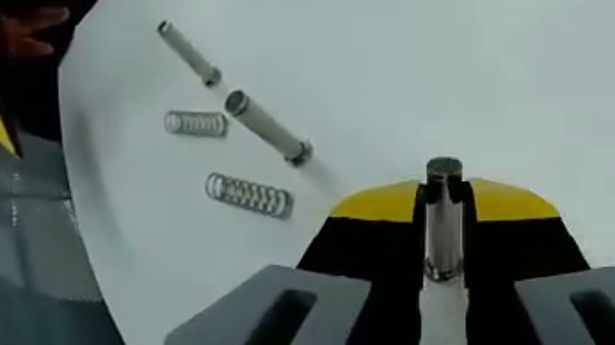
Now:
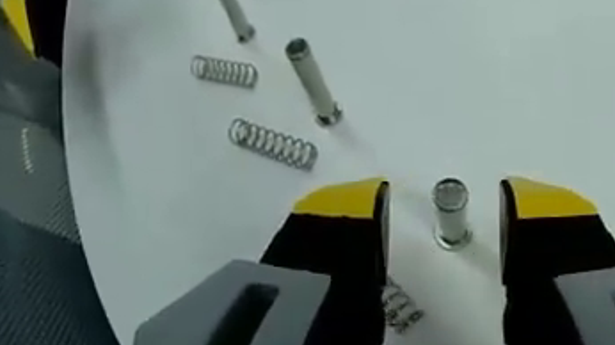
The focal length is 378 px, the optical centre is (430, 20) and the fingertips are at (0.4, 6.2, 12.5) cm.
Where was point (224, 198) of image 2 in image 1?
[216, 254]
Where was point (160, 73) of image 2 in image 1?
[145, 131]
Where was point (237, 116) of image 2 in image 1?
[212, 170]
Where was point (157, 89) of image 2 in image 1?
[143, 149]
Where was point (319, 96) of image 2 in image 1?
[279, 141]
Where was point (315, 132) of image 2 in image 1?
[287, 175]
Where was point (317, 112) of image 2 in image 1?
[285, 155]
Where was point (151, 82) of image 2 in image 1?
[138, 142]
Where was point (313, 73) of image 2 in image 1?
[264, 121]
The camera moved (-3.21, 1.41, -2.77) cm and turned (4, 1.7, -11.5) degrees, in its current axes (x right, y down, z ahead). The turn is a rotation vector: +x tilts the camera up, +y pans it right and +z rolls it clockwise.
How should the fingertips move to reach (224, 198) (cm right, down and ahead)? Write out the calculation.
In image 1: (216, 254)
Lens distortion: too large to triangulate
Depth ≈ 16.5 cm
Right of the camera ≈ -11.1 cm
Down from the camera ≈ 9.6 cm
From the fingertips = (right, down, depth) - fingertips = (-11.1, 9.6, 16.5) - (0.4, 6.2, 12.5) = (-11.5, 3.4, 4.0) cm
Would closing now pinch that exact spot? no
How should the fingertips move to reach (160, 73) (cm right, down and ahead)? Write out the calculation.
In image 1: (145, 131)
Lens distortion: too large to triangulate
Depth ≈ 23.4 cm
Right of the camera ≈ -20.8 cm
Down from the camera ≈ 4.1 cm
From the fingertips = (right, down, depth) - fingertips = (-20.8, 4.1, 23.4) - (0.4, 6.2, 12.5) = (-21.2, -2.1, 10.9) cm
Would closing now pinch that exact spot? no
